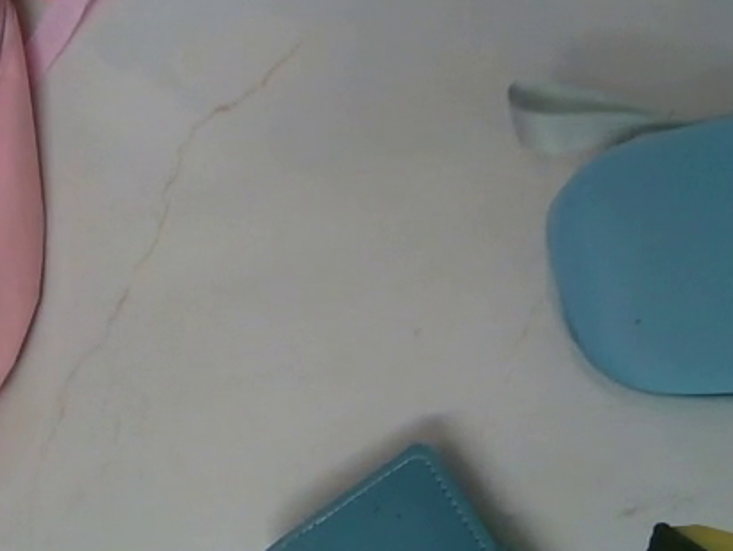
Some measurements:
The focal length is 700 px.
- What's the camera's distance to the pencil case @ (710, 259)? No need to be exact. Reply in plain English.
- 7 inches from the camera.
- Depth-wise, the surface at (24, 72) or the surface at (509, 295): which comes first? Reply in plain English.
- The surface at (509, 295) is in front.
- depth from camera for the surface at (550, 353)
No need to be exact. Reply in plain English.
- The depth is 9 inches.
